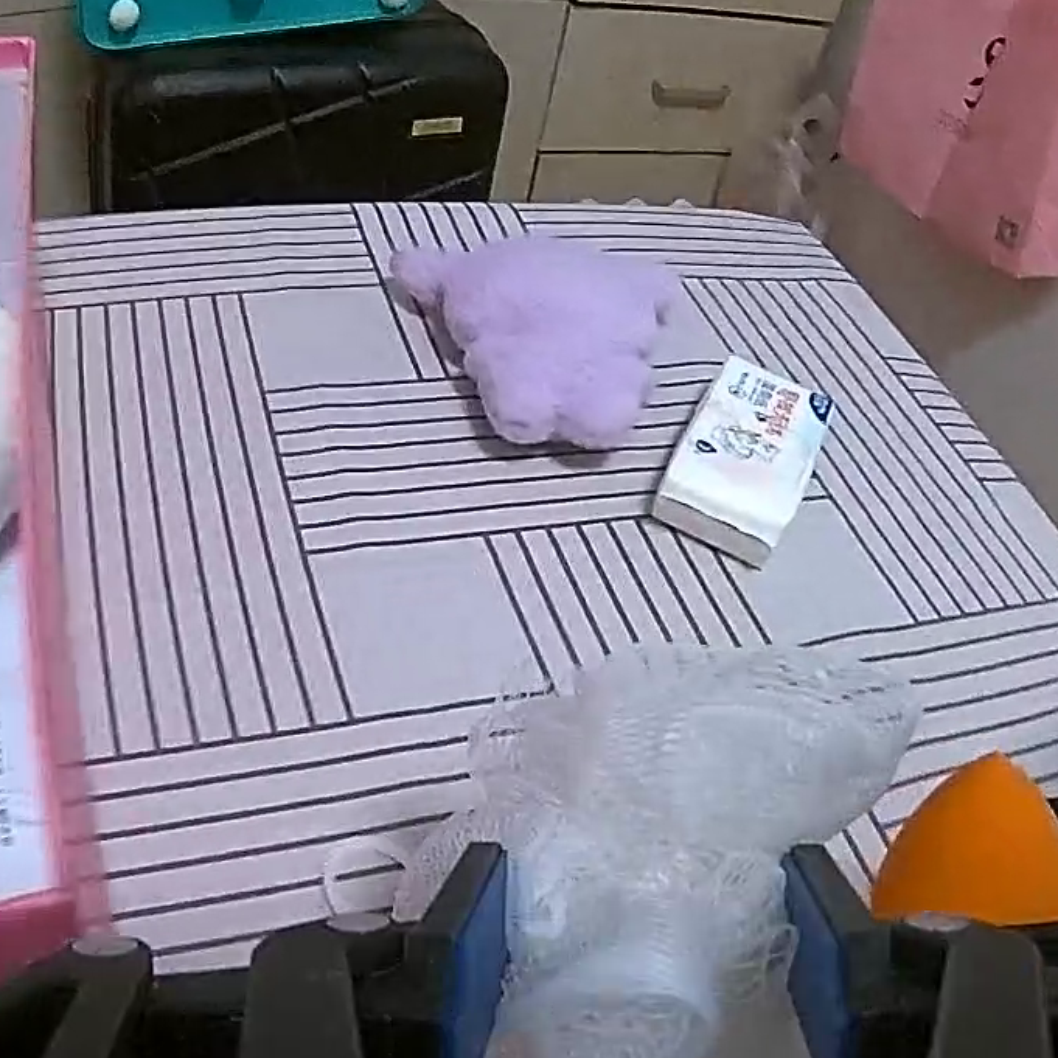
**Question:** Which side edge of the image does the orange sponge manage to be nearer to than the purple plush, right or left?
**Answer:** Right.

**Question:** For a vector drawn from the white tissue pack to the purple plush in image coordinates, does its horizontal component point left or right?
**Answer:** Left.

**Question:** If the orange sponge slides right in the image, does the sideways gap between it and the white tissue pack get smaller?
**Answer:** No.

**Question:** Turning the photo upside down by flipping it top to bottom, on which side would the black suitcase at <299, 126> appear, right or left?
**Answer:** Left.

